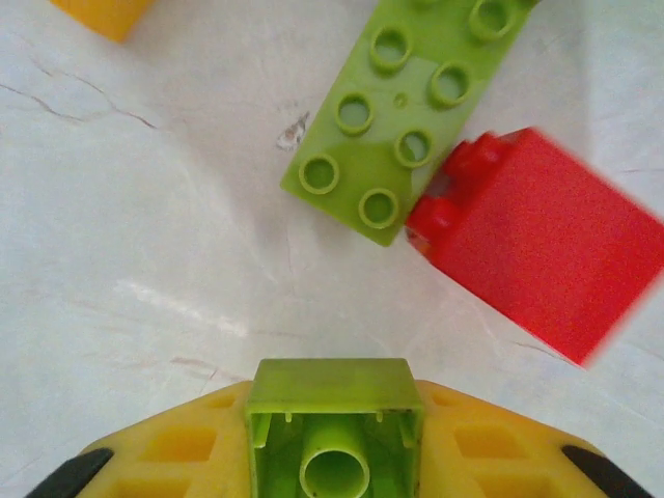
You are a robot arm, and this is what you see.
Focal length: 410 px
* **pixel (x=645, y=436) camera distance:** 11.5 centimetres
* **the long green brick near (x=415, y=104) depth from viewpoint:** 9.3 centimetres
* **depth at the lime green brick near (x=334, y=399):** 7.3 centimetres
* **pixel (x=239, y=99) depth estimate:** 10.6 centimetres
